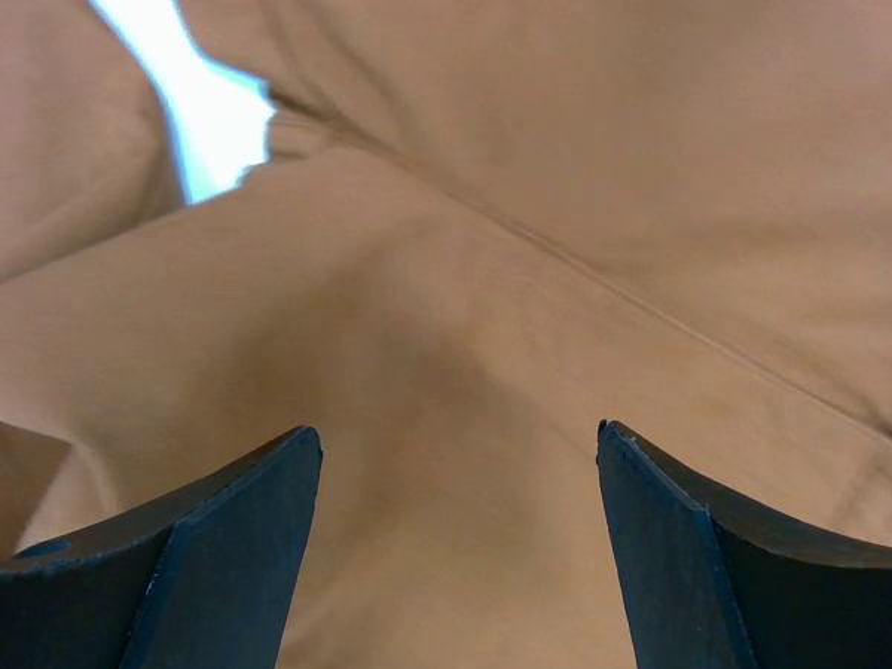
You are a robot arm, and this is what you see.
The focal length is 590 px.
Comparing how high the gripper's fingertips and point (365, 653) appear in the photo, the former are higher.
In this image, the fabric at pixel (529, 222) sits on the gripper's right.
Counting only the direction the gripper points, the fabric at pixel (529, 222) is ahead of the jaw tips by 8.4 centimeters.
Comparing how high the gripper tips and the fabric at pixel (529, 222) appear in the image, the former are lower.
